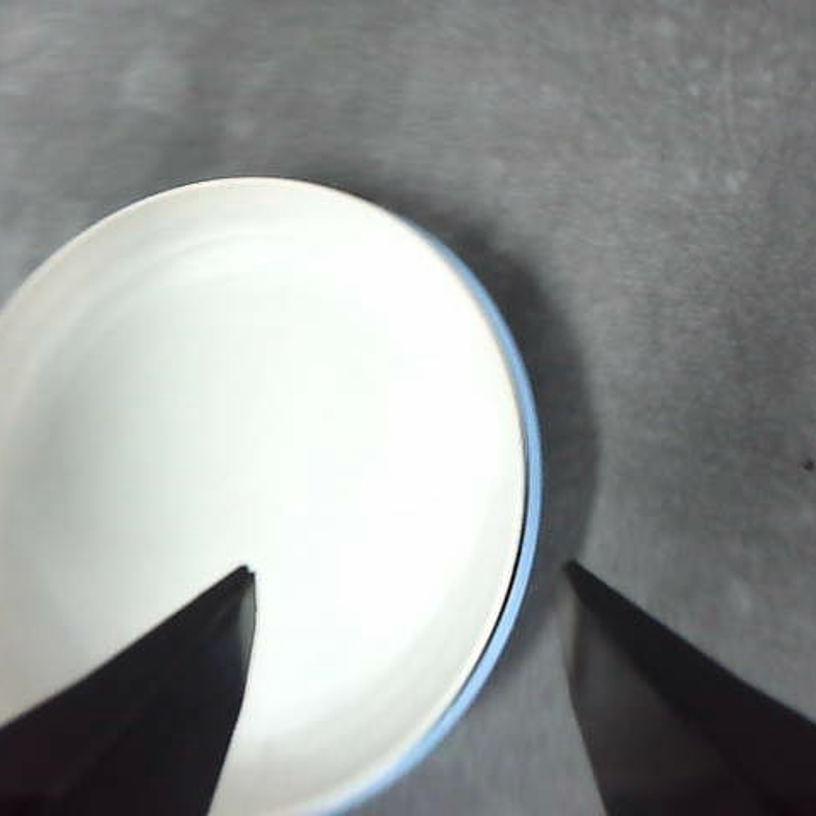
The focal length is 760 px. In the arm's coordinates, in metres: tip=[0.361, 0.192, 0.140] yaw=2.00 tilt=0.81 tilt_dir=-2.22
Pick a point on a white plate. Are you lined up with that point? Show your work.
White plate: pixel (238, 495)
Where the gripper would land if lowered vertically: (575, 622)
Gap right in the picture ≈ -0.107 m
Gap up in the picture ≈ 0.041 m
Picture right, in the arm's axes = (cos(yaw), sin(yaw)) = (cos(2.00), sin(2.00)) = (-0.416, 0.909)
Picture up, in the arm's axes = (-sin(yaw), cos(yaw)) = (-0.909, -0.416)
Move = gap right × picture right + gap up × picture up = -0.107 × (-0.416, 0.909) + 0.041 × (-0.909, -0.416) = (0.007, -0.114) m
Target = tip + move = (0.361, 0.192) + (0.007, -0.114) = (0.368, 0.078) m
Length of the move = √(0.007² + (-0.114)²) = 0.114 m
Lined up (within 0.02 m)? 0.114 ≥ 0.02, so no
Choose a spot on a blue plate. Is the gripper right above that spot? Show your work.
Blue plate: pixel (529, 495)
Where the gripper would land if lowered vertically: (575, 622)
Gap right in the picture ≈ -0.002 m
Gap up in the picture ≈ 0.031 m
Picture right, in the arm's axes = (cos(yaw), sin(yaw)) = (cos(2.00), sin(2.00)) = (-0.416, 0.909)
Picture up, in the arm's axes = (-sin(yaw), cos(yaw)) = (-0.909, -0.416)
Move = gap right × picture right + gap up × picture up = -0.002 × (-0.416, 0.909) + 0.031 × (-0.909, -0.416) = (-0.027, -0.015) m
Target = tip + move = (0.361, 0.192) + (-0.027, -0.015) = (0.334, 0.177) m
Length of the move = √((-0.027)² + (-0.015)²) = 0.031 m
Lined up (within 0.02 m)? 0.031 ≥ 0.02, so no
